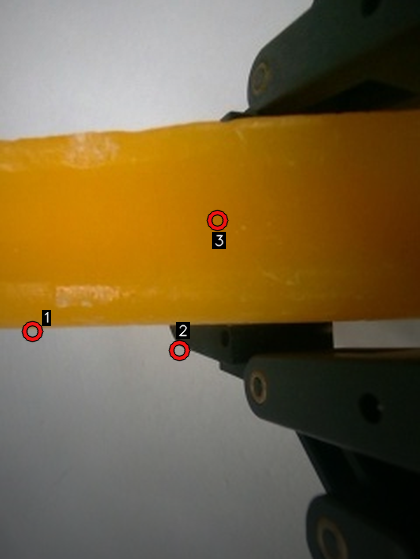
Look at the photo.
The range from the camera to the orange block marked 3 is 70 millimetres.
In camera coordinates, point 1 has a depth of 144 millimetres.
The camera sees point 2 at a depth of 139 millimetres.
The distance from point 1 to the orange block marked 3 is 105 millimetres.
